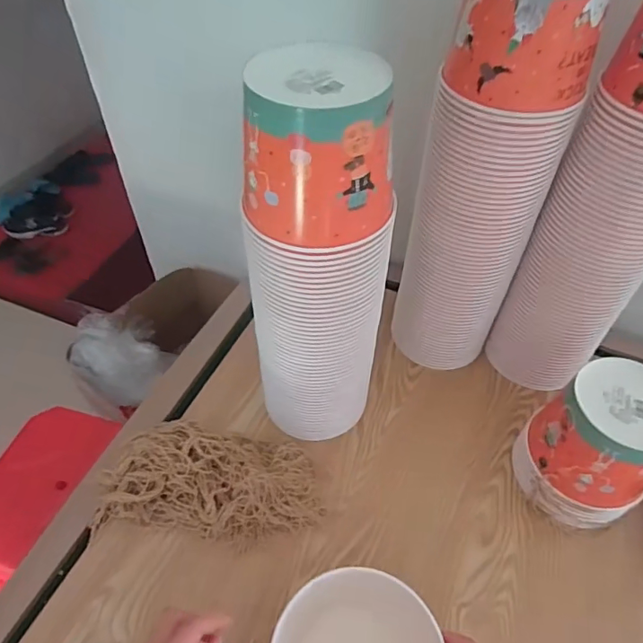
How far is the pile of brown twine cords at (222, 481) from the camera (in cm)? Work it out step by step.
Edges: (101, 482), (321, 499)
Real size ≈ 30.7 cm
Size in the image = √((321 - 101)² + (499 - 482)²) = 221 px
Focal length ≈ 500 px
Depth = focal length × real size / size in the image = 500 × 30.7 / 221 = 69.5 cm
